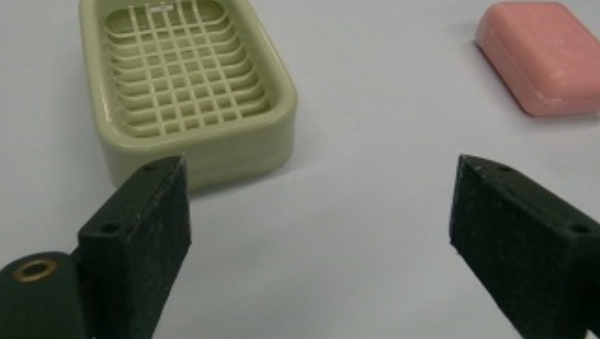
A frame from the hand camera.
<question>I want the one farther from the camera, the soap @ x=552, y=54 or the dish @ x=187, y=75.</question>
<answer>The soap</answer>
<question>Camera-to-surface at x=82, y=213 range in inches?</question>
<answer>6.4 inches</answer>
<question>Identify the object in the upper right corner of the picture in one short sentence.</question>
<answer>It is a pink bar of soap.</answer>
<question>Judging from the image, how far is the soap @ x=552, y=54 from the dish @ x=187, y=75 in inches?</question>
<answer>7.6 inches</answer>
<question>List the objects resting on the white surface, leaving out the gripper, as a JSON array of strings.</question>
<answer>["green soap dish", "pink soap bar"]</answer>
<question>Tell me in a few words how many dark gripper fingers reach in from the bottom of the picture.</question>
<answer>Two gripper fingers.</answer>
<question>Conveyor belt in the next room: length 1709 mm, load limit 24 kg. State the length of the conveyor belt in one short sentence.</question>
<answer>The conveyor belt is 1709 mm long.</answer>
